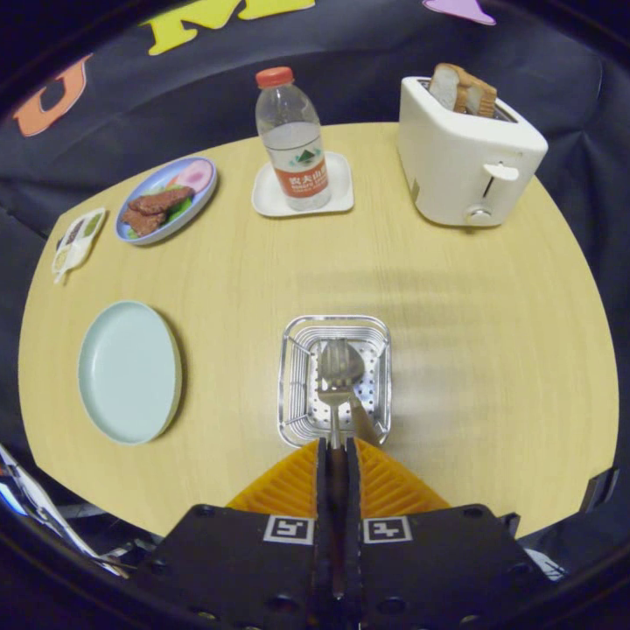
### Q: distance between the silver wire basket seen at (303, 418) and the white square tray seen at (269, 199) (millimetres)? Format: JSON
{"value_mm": 334}

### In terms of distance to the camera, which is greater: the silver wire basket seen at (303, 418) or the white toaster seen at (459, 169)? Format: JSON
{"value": "silver wire basket"}

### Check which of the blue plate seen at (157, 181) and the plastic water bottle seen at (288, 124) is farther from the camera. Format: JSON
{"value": "blue plate"}

